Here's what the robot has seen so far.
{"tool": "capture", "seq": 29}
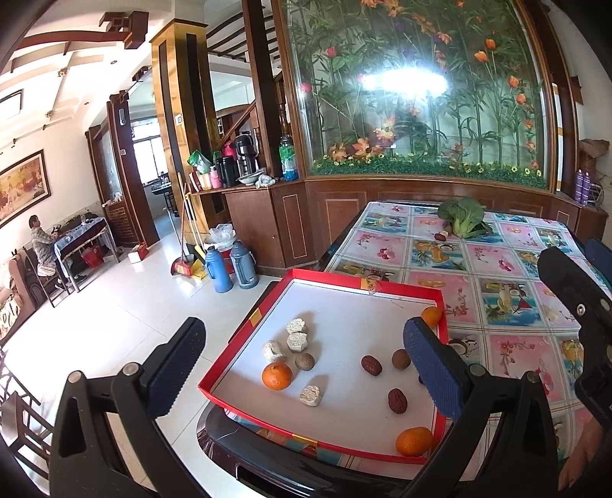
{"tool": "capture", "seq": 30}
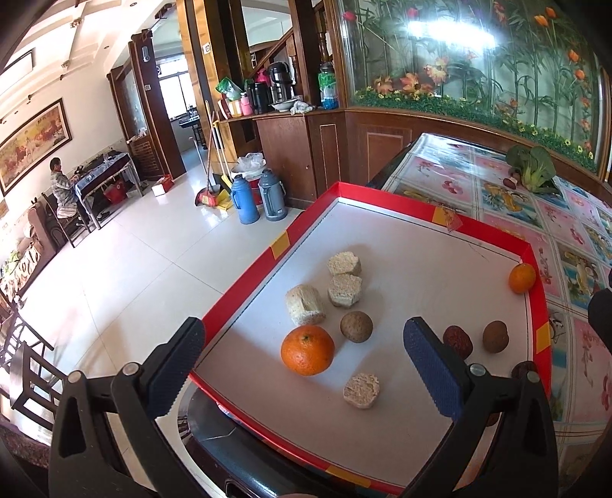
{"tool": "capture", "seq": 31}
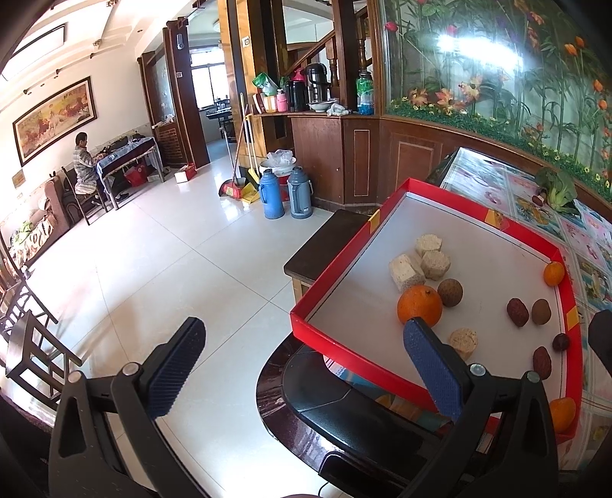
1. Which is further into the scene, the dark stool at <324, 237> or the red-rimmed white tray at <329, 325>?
the dark stool
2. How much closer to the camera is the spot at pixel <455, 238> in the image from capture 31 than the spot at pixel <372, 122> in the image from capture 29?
3.3 ft
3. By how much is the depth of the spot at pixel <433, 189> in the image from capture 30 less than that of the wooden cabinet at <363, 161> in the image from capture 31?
3.6 ft
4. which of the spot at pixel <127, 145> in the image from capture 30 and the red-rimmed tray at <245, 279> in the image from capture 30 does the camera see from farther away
the spot at pixel <127, 145> in the image from capture 30
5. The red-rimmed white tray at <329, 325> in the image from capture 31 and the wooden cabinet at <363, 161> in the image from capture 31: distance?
4.7 ft
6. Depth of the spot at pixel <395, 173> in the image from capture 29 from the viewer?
4.3 ft
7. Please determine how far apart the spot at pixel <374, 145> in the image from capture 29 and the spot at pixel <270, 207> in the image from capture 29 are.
2.5 ft
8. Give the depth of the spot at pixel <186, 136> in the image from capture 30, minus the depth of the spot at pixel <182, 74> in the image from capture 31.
4.3 ft
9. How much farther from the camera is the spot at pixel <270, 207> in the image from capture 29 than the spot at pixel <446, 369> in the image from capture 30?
4.8 ft
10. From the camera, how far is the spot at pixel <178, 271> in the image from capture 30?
4.6 ft
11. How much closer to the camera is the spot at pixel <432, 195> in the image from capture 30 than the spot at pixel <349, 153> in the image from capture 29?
3.5 ft
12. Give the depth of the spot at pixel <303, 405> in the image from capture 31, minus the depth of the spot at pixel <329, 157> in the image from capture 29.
-4.3 ft
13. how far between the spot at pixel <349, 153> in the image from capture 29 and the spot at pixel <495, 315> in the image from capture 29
4.3 ft
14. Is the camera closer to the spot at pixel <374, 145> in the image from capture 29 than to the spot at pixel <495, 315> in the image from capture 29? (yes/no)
no
